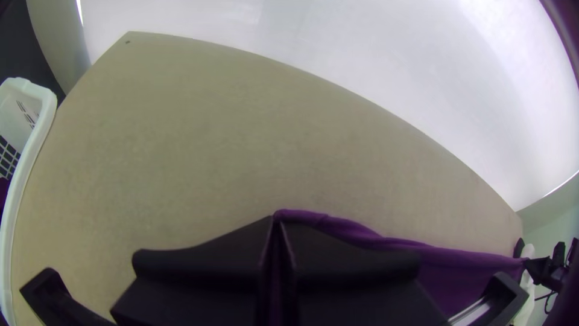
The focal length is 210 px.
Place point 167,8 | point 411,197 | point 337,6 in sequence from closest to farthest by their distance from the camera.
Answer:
point 411,197 < point 337,6 < point 167,8

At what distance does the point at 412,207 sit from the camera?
0.569 feet

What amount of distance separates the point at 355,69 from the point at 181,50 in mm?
261

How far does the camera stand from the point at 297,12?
240 mm

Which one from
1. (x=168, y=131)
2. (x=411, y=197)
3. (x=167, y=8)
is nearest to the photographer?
(x=168, y=131)

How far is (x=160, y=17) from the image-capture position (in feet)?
0.88

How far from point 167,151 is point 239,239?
0.10 metres

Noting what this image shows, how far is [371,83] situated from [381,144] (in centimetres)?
17.6

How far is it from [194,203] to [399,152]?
205 millimetres

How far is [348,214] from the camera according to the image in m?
0.15

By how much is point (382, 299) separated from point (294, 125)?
0.510ft

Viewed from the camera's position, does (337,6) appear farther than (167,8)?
No

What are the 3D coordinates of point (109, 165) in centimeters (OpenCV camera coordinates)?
(-12.7, -0.1, 12.3)

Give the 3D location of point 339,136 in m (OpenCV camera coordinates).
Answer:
(0.060, -0.028, 0.184)

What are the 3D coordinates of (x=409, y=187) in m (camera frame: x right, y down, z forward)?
(0.139, 0.021, 0.182)

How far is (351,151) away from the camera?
180 millimetres

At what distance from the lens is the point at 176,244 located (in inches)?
4.59

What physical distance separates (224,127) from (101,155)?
4.24 inches

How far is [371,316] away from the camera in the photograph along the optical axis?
0.099ft

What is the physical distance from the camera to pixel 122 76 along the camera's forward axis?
15.6cm

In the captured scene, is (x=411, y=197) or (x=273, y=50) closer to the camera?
(x=411, y=197)

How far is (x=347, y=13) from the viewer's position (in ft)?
0.72

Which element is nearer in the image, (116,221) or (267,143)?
(116,221)
